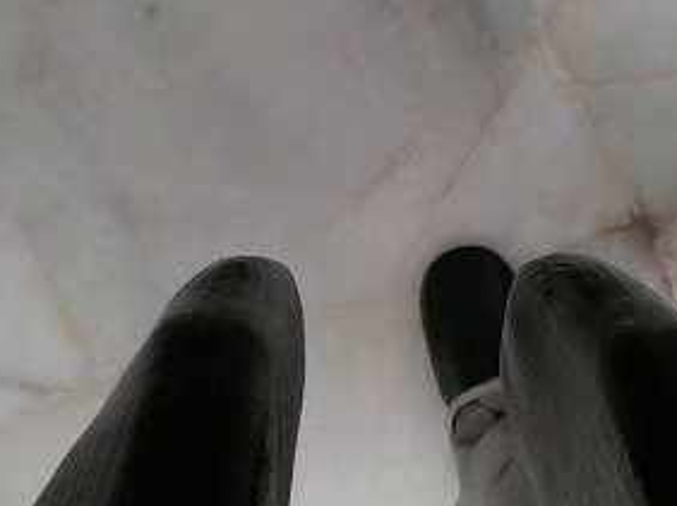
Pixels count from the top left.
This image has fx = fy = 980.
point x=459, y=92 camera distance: 674 millimeters
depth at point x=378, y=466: 675 millimeters
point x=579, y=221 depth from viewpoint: 663 millimeters
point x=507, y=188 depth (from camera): 669 millimeters
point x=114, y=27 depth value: 703 millimeters
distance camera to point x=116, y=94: 702 millimeters
